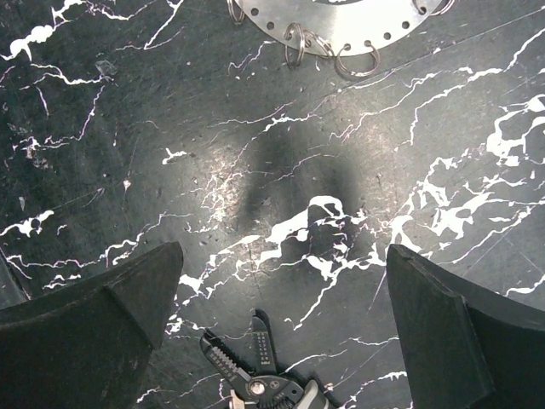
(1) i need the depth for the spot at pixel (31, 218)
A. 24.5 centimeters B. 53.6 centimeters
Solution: A
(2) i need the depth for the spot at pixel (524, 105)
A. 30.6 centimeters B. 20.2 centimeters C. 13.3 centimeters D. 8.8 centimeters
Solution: B
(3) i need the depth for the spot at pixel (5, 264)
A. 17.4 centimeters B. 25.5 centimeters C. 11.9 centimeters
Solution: B
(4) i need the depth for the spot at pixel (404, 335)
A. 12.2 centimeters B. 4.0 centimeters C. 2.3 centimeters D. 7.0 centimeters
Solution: A
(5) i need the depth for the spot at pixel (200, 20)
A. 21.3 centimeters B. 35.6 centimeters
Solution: A
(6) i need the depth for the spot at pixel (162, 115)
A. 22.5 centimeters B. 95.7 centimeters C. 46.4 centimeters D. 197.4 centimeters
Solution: A
